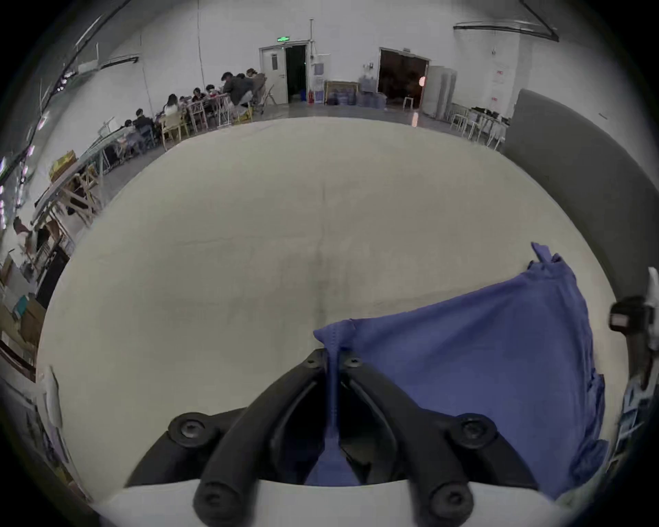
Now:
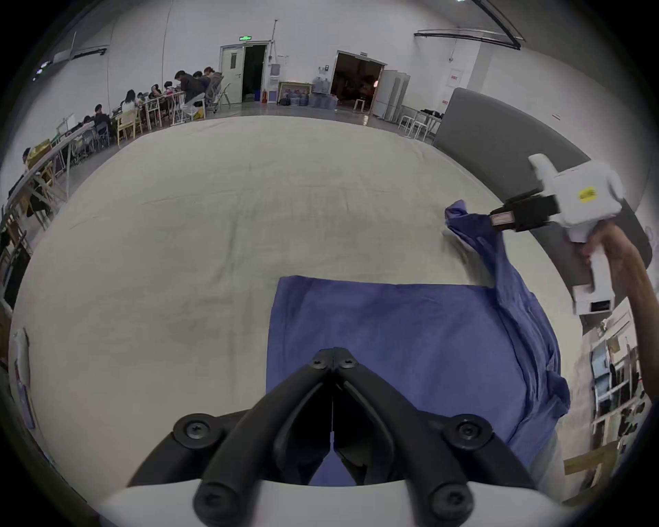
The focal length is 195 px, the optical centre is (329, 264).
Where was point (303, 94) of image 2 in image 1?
[350, 93]
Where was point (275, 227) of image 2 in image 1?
[361, 313]
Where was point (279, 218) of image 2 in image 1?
[365, 297]
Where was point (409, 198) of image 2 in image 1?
[501, 248]
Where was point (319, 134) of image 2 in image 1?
[386, 147]
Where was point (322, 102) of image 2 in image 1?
[370, 101]
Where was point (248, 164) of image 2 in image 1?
[311, 194]
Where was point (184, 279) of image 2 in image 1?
[246, 386]
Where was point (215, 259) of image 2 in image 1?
[285, 362]
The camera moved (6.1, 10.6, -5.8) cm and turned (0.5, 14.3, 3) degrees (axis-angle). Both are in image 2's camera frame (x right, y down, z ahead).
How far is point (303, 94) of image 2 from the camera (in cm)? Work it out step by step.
Same point in image 1: (350, 93)
Lens distortion: too large to triangulate
Estimated depth ≈ 418.5 cm
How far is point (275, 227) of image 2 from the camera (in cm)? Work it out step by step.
Same point in image 1: (361, 313)
Lens distortion: small
Corrected for the turn = (361, 313) rotated by (-0.5, -14.3, -3) degrees = (315, 314)
Shift in y = 314 - 227 = 87 px
Pixels from centre = 314 - 264 = 50 px
Depth = (focal length · move down - pixels from centre · move ahead) / shift = (195 · 10.6 - 50 · (-5.8)) / 87 = (2067 - (-290)) / 87 = 2357 / 87 = 27.1 cm
